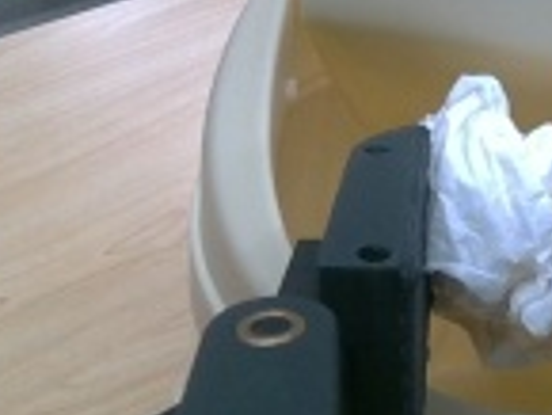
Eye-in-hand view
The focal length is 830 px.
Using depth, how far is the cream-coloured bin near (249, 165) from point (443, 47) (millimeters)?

roughly 39 millimetres

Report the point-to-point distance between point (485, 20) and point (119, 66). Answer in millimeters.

About 356 millimetres, straight-line.

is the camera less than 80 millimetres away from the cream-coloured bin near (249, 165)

no

